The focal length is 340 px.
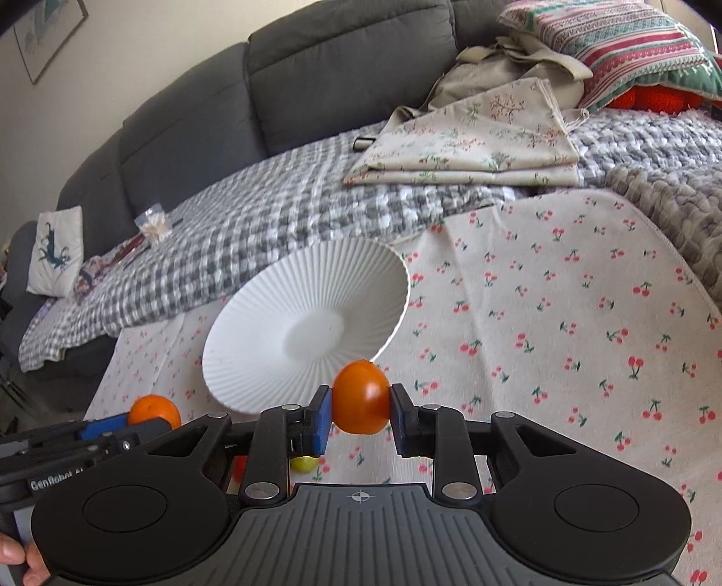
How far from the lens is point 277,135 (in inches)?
31.74

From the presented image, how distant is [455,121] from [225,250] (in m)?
0.407

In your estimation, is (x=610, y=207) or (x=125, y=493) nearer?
(x=125, y=493)

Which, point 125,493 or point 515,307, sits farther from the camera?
point 515,307

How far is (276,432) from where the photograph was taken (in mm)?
80

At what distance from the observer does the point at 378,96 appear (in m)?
0.679

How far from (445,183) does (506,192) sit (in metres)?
0.076

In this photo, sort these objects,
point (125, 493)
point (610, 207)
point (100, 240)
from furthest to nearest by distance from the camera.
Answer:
1. point (100, 240)
2. point (610, 207)
3. point (125, 493)

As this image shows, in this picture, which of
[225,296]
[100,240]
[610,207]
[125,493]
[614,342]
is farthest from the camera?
[100,240]

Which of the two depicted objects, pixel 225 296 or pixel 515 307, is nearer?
pixel 515 307

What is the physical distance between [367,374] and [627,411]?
17.3 centimetres

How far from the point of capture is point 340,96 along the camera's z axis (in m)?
0.700

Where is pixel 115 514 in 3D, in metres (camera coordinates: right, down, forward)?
(-0.045, 0.037, 0.040)

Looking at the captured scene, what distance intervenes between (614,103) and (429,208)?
0.401m

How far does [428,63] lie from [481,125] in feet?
1.169

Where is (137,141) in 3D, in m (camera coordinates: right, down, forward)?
(-0.786, -0.595, 0.871)

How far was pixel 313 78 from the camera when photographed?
2.289ft

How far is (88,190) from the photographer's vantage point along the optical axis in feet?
3.059

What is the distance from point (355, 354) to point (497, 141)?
0.353m

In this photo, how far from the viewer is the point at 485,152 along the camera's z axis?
1.268 ft

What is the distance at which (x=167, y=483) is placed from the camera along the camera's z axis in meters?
0.053

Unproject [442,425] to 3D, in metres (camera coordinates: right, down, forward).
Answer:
(0.022, 0.031, 0.086)

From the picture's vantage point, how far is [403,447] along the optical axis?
3.76 inches
